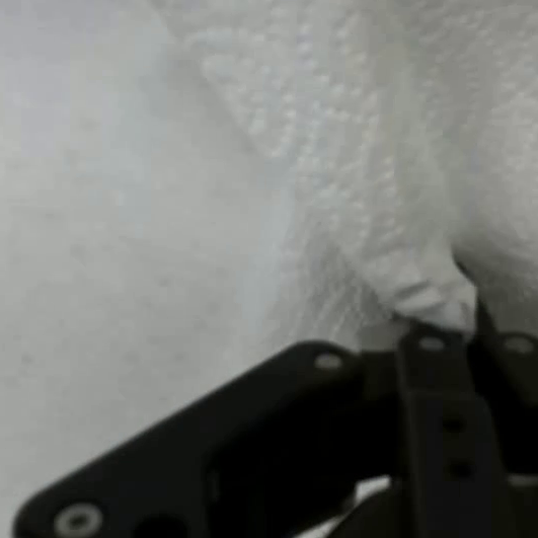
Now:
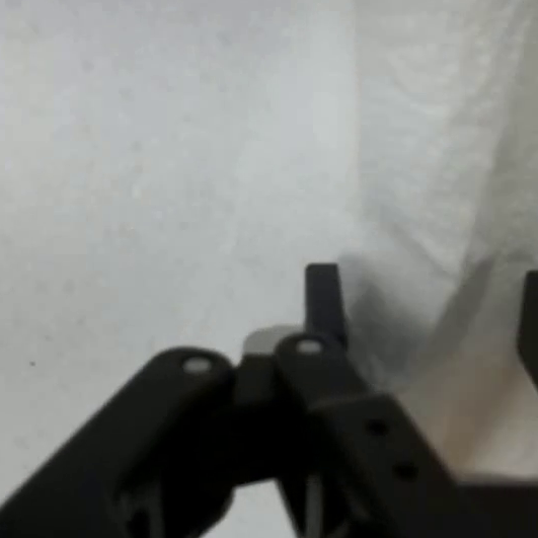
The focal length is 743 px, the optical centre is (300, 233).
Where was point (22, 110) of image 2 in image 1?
out of view
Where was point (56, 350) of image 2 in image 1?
out of view
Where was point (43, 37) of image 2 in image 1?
out of view
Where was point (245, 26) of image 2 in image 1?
out of view
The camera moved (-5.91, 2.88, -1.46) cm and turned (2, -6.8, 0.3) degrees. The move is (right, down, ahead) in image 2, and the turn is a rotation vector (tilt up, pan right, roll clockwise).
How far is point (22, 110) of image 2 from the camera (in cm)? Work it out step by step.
Same point in image 1: out of view, so can't triangulate
Estimated depth ≈ 20.4 cm
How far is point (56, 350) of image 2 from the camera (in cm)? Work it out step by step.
Same point in image 1: out of view, so can't triangulate
Estimated depth ≈ 24.6 cm
